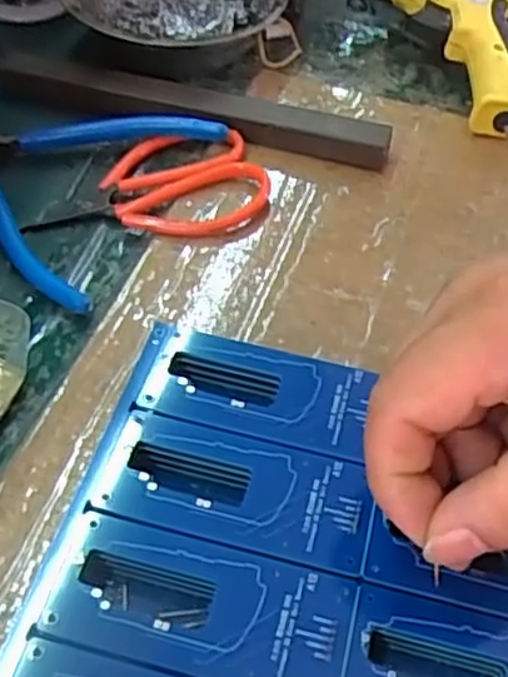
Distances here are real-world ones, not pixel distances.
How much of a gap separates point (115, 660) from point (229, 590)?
38mm

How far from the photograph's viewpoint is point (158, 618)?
23.6 cm

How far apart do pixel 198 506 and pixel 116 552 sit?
3.0 centimetres

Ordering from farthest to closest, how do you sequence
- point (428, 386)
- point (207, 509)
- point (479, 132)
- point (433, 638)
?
point (479, 132), point (207, 509), point (433, 638), point (428, 386)

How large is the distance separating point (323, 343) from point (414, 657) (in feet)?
0.441

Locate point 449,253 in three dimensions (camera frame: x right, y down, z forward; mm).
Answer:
(92, -40, 365)

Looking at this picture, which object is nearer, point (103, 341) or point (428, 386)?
point (428, 386)

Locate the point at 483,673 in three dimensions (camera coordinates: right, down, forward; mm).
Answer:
(67, 98, 229)

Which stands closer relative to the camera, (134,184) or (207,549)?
(207,549)

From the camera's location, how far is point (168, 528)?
0.255 meters

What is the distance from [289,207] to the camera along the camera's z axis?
378mm

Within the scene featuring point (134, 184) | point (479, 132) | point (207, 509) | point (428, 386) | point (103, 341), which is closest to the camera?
point (428, 386)

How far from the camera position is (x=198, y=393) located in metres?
0.288

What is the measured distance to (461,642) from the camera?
0.235 metres

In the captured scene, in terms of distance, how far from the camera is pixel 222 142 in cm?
40.3

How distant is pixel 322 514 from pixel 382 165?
20.8cm

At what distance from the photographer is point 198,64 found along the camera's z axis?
0.447 m

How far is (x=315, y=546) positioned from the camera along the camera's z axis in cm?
25.2

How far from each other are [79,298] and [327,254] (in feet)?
0.373

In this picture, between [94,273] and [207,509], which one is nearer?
[207,509]

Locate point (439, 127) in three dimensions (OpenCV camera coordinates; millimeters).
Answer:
(103, -117, 427)

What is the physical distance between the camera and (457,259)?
36.2cm

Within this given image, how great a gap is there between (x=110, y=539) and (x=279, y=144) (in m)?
0.233
